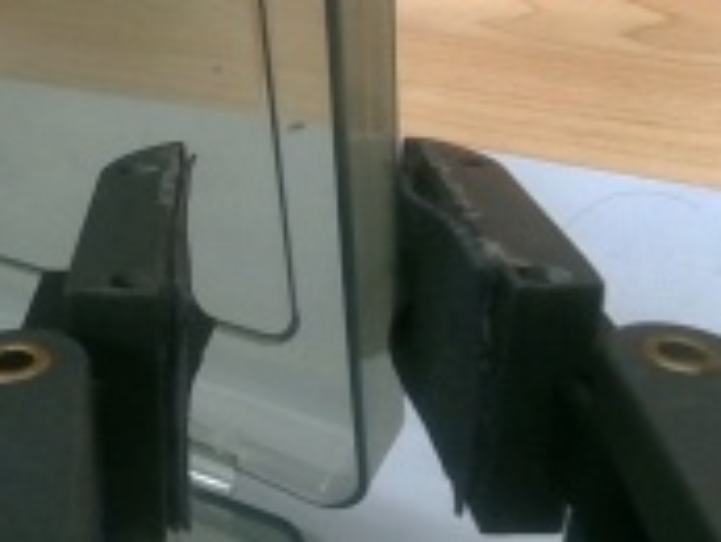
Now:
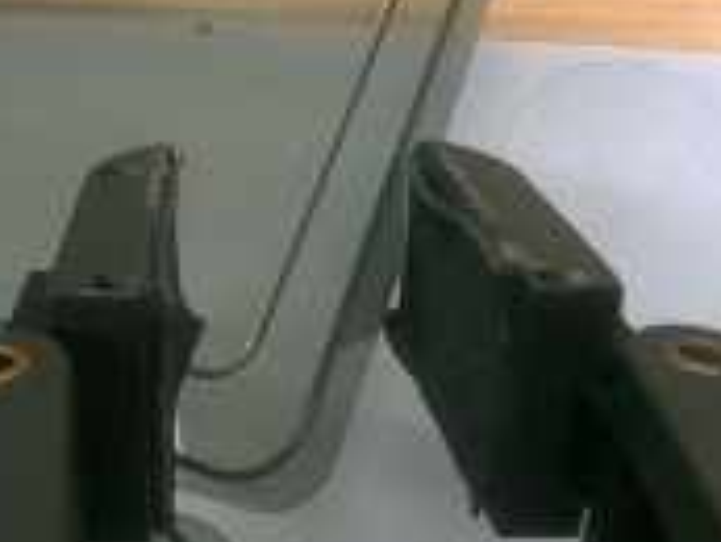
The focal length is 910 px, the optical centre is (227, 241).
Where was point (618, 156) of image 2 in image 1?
[651, 270]
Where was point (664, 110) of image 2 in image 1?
[692, 236]
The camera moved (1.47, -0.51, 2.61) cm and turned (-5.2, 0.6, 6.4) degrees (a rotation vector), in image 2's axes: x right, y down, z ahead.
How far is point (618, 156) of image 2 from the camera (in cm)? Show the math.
Same point in image 1: (651, 270)
Lens distortion: small
Without the rotation = (651, 270) rotated by (5.2, -0.6, -6.4) degrees = (637, 141)
Parallax in x = 637 - 618 = 19 px
Pixels from centre = 637 - 227 = 410 px
Depth = (focal length × move right - pixels from centre × move ahead) / parallax = (910 × 1.47 - 410 × 2.61) / 19 = (1337.7 - 1070.1) / 19 = 267.6 / 19 = 14.1 cm
